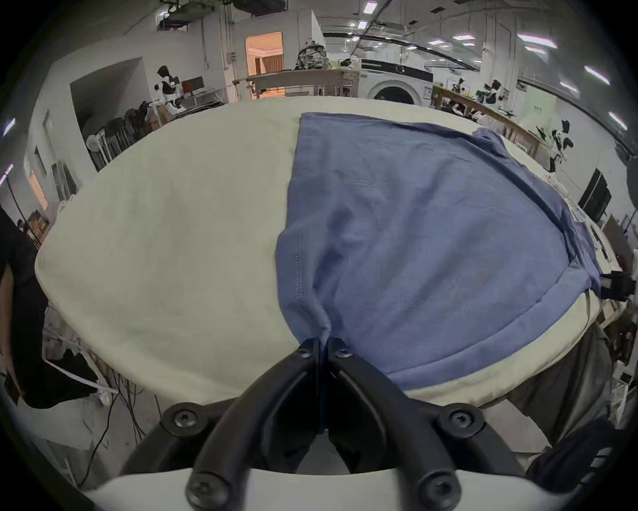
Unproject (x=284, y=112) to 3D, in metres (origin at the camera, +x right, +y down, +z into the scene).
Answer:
(-0.097, -0.398, 0.437)

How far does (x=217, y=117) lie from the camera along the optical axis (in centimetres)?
48.4

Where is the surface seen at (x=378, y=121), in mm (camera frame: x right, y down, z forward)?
(125, -281, 330)

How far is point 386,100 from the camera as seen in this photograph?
1.137 metres

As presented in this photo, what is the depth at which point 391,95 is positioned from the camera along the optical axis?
109.5cm

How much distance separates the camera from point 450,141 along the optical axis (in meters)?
0.316

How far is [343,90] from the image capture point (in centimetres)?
124.6

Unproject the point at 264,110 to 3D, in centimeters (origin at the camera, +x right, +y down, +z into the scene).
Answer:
(-16.9, -44.6, 47.2)

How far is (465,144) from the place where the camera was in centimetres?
30.6

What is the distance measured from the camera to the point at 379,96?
3.658 ft

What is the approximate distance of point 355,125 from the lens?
0.323m

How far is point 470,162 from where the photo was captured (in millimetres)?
273
